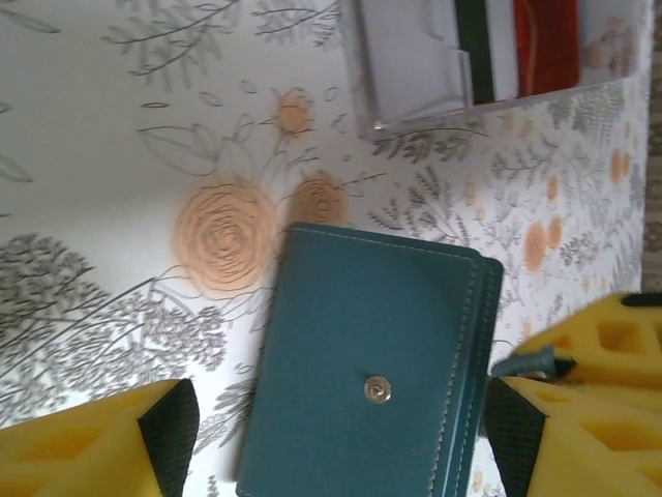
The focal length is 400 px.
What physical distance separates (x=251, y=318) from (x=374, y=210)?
0.079 meters

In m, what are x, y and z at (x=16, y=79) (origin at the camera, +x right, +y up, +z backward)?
(-0.081, 0.043, -0.102)

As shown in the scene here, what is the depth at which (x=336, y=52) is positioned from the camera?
6.69 inches

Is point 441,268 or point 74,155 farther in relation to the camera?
point 441,268

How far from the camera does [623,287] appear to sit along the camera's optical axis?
0.502 meters

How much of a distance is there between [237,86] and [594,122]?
0.383 metres

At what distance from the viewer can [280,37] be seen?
0.498ft

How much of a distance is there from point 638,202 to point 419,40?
20.03 inches

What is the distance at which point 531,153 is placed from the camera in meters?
0.300

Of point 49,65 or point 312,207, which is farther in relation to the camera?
point 312,207

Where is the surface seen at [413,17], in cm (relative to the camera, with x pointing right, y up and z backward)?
(3.2, 9.4, -16.3)

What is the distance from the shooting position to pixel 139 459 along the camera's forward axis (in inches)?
2.68

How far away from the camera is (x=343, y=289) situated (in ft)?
0.478

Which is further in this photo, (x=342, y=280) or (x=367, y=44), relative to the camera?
(x=367, y=44)

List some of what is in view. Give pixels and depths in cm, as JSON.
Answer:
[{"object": "bench", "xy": [102, 155], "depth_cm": 11.6}, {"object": "tray", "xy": [414, 94], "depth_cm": 17.2}]

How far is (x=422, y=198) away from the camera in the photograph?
21.6 cm

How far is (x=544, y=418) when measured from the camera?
0.069 m

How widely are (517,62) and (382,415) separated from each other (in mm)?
152
